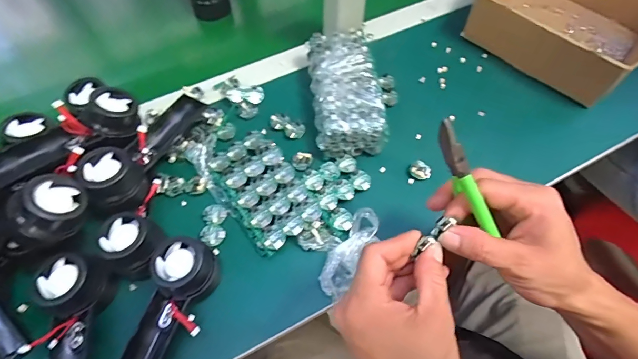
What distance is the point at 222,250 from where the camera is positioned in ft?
1.284

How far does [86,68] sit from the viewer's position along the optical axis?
2252 millimetres

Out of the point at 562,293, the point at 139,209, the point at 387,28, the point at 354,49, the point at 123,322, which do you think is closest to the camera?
the point at 562,293

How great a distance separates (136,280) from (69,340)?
0.239 feet

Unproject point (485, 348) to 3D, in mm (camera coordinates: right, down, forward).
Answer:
(231, 234, 502)

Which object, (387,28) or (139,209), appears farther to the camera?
(387,28)

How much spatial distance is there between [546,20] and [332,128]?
427mm

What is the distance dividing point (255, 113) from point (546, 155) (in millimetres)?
452

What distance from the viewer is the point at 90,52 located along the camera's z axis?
211.5cm

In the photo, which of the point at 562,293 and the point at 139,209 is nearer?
the point at 562,293

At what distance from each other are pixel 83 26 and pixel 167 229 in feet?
6.967

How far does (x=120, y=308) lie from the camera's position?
0.365m

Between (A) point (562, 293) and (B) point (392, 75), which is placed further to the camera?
(B) point (392, 75)

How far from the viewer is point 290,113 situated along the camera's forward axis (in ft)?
1.525

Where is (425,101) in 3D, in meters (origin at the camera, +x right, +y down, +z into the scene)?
(0.144, -0.106, 0.491)

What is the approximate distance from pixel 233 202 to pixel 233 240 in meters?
0.042

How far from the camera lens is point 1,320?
321mm

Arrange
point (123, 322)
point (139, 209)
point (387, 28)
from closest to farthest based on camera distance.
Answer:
point (123, 322)
point (139, 209)
point (387, 28)

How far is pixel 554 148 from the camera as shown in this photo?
1.833ft

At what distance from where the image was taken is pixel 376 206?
411mm

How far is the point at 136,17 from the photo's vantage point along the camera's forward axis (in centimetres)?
184.1

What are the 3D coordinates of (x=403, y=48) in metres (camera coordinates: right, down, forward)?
(0.122, -0.189, 0.524)

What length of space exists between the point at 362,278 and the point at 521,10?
0.544 meters
